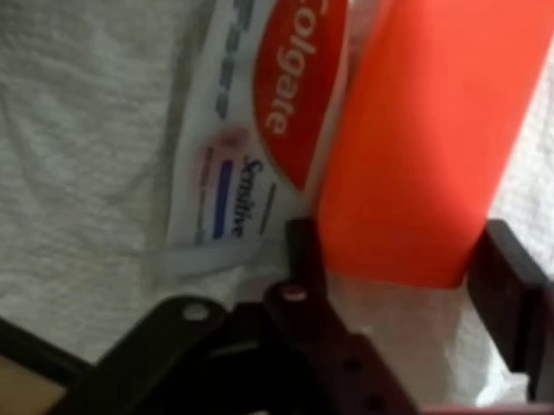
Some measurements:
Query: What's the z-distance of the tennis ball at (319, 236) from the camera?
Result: not in frame
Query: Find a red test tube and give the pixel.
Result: red test tube not found
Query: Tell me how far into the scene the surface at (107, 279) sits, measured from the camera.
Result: around 17 cm
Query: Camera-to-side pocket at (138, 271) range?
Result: not found
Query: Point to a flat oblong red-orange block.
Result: (457, 73)
